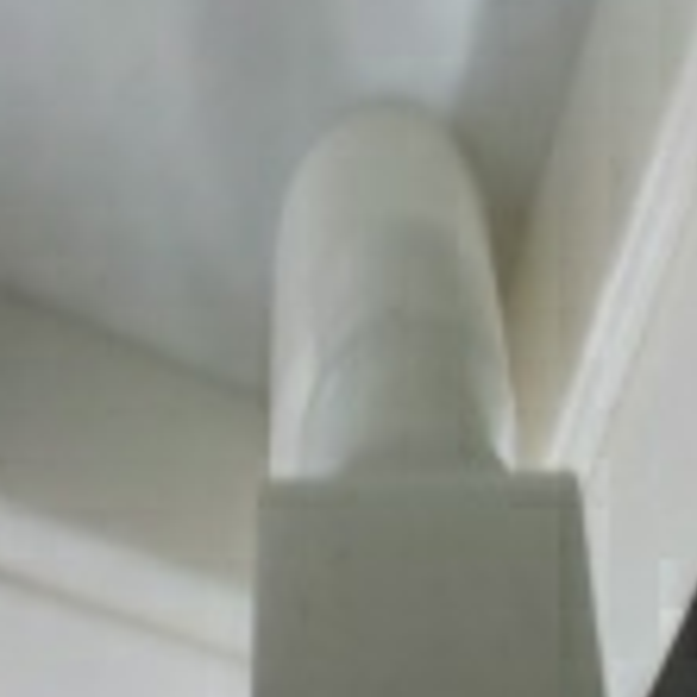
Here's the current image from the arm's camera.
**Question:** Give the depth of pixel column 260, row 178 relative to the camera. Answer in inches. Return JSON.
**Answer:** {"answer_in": 5.7}

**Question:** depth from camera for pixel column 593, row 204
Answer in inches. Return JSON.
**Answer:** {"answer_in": 5.1}

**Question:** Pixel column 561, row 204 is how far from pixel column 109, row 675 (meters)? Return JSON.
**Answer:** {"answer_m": 0.074}

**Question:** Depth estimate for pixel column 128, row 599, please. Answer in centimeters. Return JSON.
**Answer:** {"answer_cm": 13.6}

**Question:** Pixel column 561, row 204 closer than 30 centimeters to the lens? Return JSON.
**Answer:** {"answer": true}

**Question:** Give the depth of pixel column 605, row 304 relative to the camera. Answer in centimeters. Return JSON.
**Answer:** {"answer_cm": 12.3}

